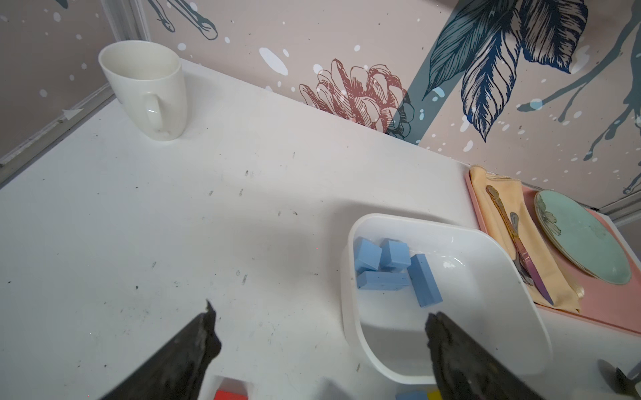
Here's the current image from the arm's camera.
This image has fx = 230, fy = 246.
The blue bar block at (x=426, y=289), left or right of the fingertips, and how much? 14.1 centimeters to the right
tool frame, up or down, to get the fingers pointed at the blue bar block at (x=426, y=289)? down
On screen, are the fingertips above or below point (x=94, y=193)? below
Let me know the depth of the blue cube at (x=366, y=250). 29.5 centimeters
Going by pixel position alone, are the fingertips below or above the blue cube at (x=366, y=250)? below
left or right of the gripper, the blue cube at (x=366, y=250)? right
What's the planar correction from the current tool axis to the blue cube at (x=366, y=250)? 6.2 centimeters to the right / 10.6 centimeters down
